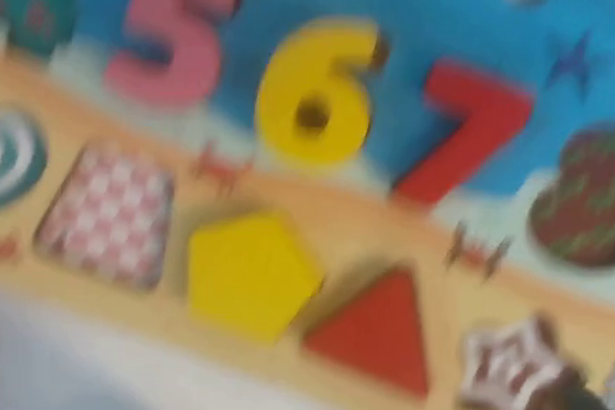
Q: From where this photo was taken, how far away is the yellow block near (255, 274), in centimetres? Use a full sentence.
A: Relative to the camera, the yellow block near (255, 274) sits at a depth of 23.1cm.
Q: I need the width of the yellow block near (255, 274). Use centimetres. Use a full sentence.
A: Side to side, the width of the yellow block near (255, 274) is about 3.5cm.
